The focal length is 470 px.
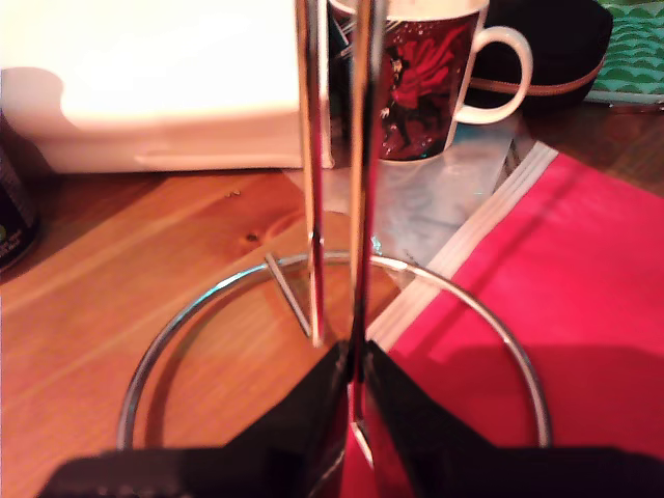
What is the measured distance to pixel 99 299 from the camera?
20.3cm

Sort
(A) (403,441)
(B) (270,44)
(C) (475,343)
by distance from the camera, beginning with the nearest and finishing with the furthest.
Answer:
1. (A) (403,441)
2. (C) (475,343)
3. (B) (270,44)

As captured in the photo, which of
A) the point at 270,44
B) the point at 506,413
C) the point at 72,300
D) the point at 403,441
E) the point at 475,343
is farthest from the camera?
the point at 270,44

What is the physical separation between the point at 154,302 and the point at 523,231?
171 millimetres

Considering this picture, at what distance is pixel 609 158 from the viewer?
10.71 inches

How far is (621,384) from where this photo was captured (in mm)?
165

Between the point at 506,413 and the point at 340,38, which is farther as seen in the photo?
the point at 340,38

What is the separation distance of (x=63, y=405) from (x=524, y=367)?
0.536 ft

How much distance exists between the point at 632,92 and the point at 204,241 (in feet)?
0.947

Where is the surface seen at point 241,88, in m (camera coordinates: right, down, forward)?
(-0.044, -0.075, 0.213)

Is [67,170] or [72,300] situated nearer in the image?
[72,300]

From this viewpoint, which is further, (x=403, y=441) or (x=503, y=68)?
(x=503, y=68)

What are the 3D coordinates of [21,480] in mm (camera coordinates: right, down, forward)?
(-100, 71, 147)

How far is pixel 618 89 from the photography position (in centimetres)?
31.3

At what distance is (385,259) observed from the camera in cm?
20.9

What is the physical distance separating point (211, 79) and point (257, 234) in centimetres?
7.5

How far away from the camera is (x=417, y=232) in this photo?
0.228m

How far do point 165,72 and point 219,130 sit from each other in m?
0.035

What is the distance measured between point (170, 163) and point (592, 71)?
0.254 m

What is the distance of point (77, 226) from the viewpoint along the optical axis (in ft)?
0.787

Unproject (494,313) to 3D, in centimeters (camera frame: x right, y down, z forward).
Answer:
(6.2, 2.4, 18.8)

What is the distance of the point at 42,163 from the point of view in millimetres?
246

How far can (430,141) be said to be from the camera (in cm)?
26.8
